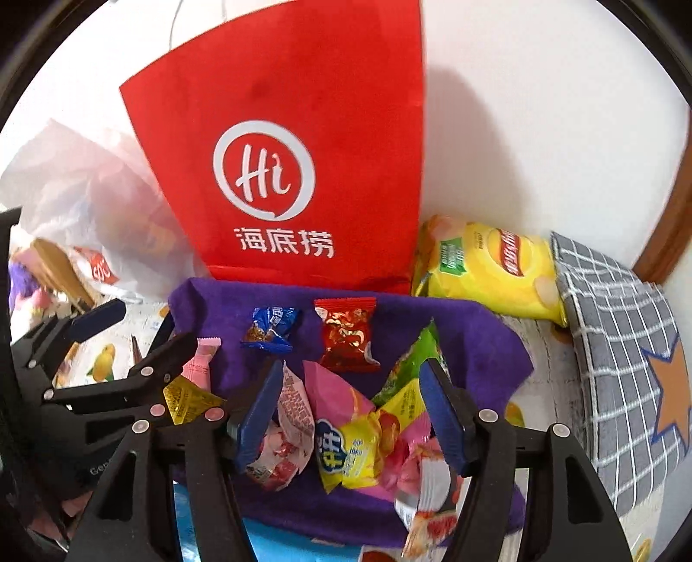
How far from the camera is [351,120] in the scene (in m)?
0.129

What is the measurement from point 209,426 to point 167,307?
1.016 ft

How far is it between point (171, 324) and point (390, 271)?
0.246 metres

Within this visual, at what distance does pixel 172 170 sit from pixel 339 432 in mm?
238

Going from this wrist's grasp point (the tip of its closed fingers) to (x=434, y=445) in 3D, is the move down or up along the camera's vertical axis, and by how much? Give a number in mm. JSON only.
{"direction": "down", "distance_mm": 47}

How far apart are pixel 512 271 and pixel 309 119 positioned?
23.7 centimetres

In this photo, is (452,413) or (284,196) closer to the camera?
(452,413)

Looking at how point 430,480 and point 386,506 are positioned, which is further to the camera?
point 386,506

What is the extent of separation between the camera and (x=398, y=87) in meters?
0.107

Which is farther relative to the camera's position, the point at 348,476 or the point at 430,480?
the point at 348,476

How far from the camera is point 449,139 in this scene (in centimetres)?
23.6

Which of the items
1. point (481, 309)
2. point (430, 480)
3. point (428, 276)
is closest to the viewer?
point (430, 480)

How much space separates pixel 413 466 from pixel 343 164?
0.595ft

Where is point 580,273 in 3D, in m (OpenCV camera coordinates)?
(0.277, -0.025, 0.233)

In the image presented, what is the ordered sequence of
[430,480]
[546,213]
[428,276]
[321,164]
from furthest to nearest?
1. [546,213]
2. [428,276]
3. [321,164]
4. [430,480]

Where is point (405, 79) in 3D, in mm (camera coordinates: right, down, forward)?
(28, -111, 102)

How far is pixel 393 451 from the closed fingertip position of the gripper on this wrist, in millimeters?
75

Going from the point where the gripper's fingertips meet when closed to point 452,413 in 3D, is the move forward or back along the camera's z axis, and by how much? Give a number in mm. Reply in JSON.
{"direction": "back", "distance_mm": 52}

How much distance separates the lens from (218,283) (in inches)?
10.60

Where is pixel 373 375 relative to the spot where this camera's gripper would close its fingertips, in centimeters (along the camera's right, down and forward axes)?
(1.9, 3.5, 9.9)

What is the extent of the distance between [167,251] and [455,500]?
34.8 cm

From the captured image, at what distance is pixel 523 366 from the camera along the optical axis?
0.197m

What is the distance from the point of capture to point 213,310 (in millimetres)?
281

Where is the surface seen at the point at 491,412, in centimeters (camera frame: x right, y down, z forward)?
(4.6, 3.9, 7.3)

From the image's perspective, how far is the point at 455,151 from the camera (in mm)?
245

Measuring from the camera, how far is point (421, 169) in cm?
14.6

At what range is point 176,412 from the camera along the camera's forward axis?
168 millimetres
